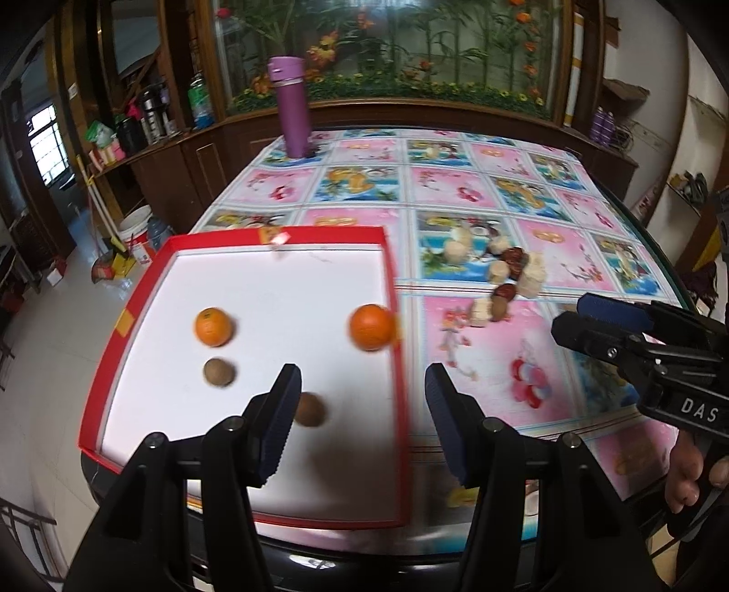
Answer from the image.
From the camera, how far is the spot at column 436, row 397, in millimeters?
Close to 100 mm.
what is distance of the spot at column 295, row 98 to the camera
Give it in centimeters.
It's about 41.5 cm away.
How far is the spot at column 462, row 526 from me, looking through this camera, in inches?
4.9 in.
